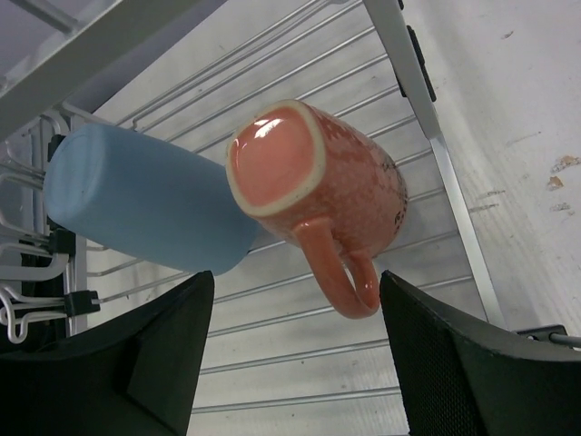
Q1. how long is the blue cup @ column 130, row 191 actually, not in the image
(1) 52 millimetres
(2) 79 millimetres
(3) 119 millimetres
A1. (3)

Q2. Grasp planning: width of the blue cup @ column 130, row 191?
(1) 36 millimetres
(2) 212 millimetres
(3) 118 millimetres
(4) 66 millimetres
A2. (4)

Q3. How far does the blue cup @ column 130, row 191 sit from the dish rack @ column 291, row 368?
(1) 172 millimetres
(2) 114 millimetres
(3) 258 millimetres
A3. (1)

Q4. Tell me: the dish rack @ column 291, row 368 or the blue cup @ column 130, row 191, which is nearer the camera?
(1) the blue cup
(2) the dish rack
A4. (1)

